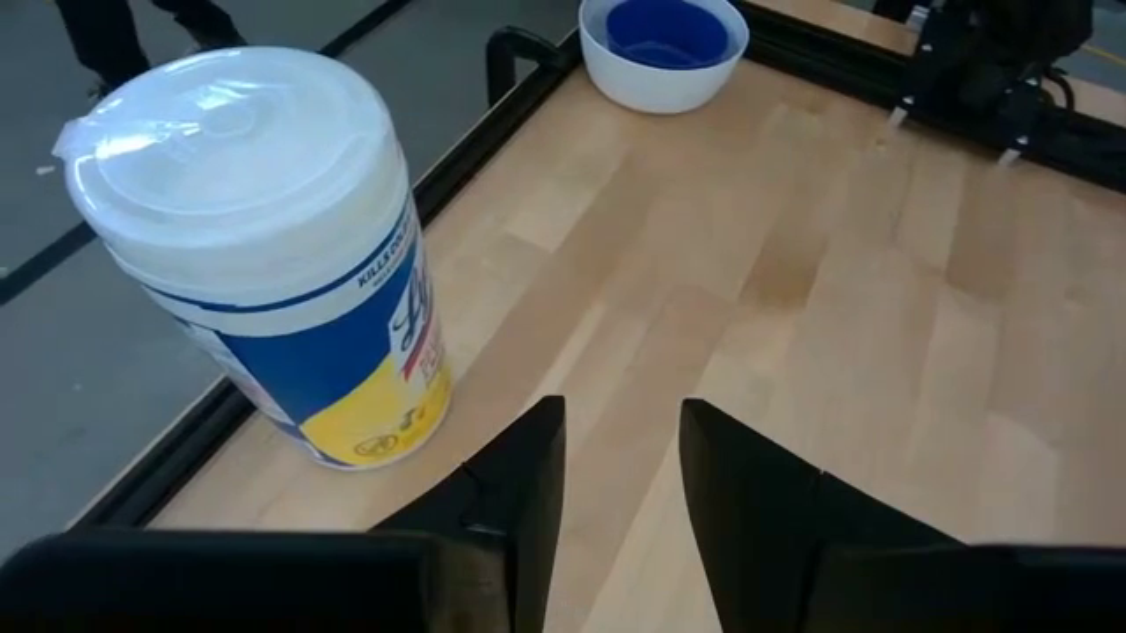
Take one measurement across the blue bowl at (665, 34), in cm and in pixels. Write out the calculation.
Actual size ~ 11.4 cm
Opposite edges: (607, 35), (727, 35)
Apparent size = 727 - 607 = 120 px
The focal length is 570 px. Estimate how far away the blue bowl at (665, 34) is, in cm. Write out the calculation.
Distance from the camera = focal length * actual size / apparent size = 570 * 11.4 / 120 = 54.1 cm
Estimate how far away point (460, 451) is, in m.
0.357
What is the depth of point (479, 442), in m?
0.361
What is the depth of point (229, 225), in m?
0.175
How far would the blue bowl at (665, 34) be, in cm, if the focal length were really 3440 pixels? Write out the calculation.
Distance from the camera = focal length * actual size / apparent size = 3440 * 11.4 / 120 = 326.8 cm
